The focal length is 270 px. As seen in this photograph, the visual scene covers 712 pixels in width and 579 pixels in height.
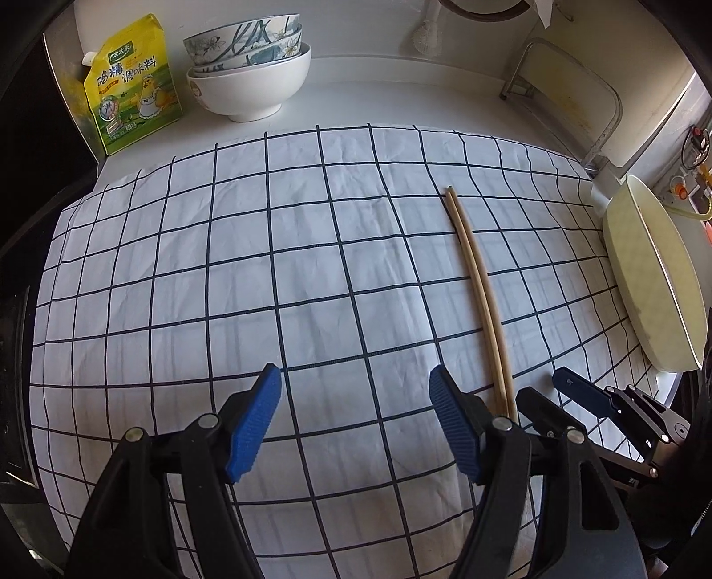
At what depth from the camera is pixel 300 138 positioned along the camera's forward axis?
20.7cm

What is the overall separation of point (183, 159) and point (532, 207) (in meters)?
0.349

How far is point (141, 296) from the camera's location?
15.4cm

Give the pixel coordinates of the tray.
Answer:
[645,276]

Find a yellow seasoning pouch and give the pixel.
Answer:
(133, 84)

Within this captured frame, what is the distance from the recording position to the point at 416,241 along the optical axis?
0.193 meters

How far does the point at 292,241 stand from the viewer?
0.181 metres

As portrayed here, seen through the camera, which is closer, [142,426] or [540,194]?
[142,426]

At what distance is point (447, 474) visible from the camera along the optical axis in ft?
0.433

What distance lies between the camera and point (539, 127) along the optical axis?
316mm

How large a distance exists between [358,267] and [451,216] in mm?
94

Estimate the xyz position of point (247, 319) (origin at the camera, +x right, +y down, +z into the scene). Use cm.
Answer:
(-6.6, 1.3, 15.8)

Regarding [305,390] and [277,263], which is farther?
[277,263]

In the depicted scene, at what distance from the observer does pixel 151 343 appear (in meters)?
0.143

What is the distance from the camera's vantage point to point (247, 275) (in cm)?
16.9

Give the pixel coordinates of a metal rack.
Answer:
[565, 89]

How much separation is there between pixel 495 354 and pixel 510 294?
55mm

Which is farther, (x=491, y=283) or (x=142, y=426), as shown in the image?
(x=491, y=283)

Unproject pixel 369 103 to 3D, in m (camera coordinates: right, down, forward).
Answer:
(0.017, -0.242, 0.276)

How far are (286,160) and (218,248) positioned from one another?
9.5 cm
